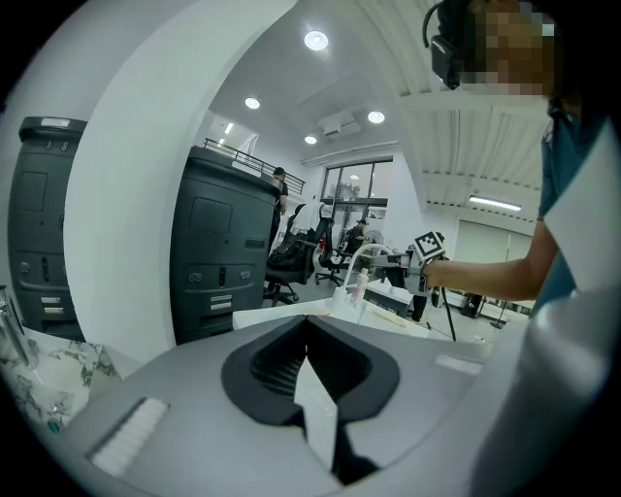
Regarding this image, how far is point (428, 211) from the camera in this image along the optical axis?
11.850ft

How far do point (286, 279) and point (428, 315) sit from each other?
3.195 metres

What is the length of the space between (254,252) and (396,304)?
1.142m

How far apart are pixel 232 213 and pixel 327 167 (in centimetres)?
701.8

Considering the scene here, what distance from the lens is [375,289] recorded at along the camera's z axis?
1.184 metres

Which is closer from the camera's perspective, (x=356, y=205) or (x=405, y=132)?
(x=405, y=132)

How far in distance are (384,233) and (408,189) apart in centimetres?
164.7

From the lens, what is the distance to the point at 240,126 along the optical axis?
4.566 meters

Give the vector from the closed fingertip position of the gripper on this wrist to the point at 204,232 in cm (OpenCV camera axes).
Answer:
(-39.9, -10.5, 38.1)

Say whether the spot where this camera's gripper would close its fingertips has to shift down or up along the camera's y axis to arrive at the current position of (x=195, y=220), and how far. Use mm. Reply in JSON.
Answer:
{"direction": "up", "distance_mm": 146}

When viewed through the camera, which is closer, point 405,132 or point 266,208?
point 266,208

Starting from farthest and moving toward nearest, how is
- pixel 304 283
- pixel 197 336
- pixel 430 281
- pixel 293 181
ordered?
pixel 293 181 → pixel 304 283 → pixel 197 336 → pixel 430 281

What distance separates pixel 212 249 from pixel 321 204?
1187 millimetres

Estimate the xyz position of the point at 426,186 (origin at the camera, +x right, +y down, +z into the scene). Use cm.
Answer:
(284.4, -140.9, 276.9)

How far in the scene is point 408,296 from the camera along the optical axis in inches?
42.24

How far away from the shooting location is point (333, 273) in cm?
257.1

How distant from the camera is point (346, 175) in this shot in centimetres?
591.5

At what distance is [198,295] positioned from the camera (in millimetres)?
503

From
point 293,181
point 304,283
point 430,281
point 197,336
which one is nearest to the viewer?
point 430,281

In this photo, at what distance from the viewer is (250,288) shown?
70.6 cm

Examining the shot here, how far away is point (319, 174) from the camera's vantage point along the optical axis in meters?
6.601

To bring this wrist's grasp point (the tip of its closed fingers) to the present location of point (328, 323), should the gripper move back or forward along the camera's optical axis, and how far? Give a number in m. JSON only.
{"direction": "back", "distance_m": 0.018}

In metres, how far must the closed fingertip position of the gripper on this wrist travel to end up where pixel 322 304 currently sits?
0.603

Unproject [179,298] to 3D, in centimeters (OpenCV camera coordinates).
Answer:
(-49.9, 20.6, 44.5)

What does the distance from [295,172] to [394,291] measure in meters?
7.134

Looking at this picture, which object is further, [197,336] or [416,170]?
[416,170]

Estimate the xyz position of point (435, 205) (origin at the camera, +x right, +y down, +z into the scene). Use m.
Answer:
(3.841, -1.220, 3.469)
